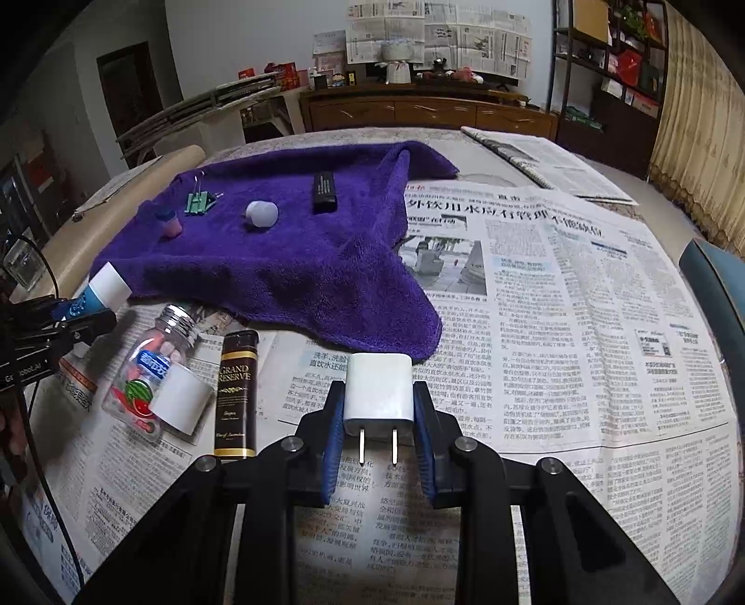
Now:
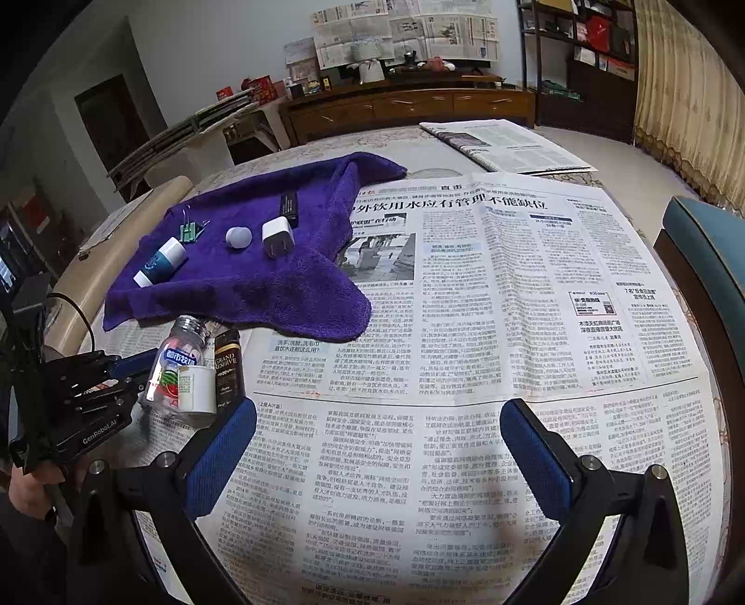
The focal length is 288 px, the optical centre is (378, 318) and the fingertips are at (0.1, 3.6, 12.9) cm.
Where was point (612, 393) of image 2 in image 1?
[672, 437]
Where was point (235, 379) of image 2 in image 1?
[244, 402]
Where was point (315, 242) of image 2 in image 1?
[377, 230]
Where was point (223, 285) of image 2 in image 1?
[244, 268]
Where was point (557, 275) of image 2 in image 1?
[623, 310]
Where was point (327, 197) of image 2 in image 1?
[372, 184]
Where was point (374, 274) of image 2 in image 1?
[439, 282]
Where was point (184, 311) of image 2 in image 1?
[184, 295]
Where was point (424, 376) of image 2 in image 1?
[509, 417]
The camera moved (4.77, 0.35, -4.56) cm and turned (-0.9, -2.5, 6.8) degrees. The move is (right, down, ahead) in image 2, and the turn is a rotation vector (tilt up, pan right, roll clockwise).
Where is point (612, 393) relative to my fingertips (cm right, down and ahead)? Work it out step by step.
Same point in image 1: (672, 437)
Lens distortion: too large to triangulate
Depth by eye ≈ 13.2 cm
Right of the camera ≈ 14.8 cm
Down from the camera ≈ 4.8 cm
Offset = (right, down, depth) - fingertips = (14.8, 4.8, 13.2) - (0.1, 3.6, 12.9) = (14.7, 1.2, 0.3) cm
Would the fingertips close on that exact spot? no
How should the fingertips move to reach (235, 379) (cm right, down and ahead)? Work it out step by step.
Same point in image 1: (244, 402)
Lens distortion: too large to triangulate
Depth by eye ≈ 18.1 cm
Right of the camera ≈ -10.1 cm
Down from the camera ≈ 4.3 cm
Offset = (right, down, depth) - fingertips = (-10.1, 4.3, 18.1) - (0.1, 3.6, 12.9) = (-10.2, 0.7, 5.2) cm
Would the fingertips close on that exact spot? no
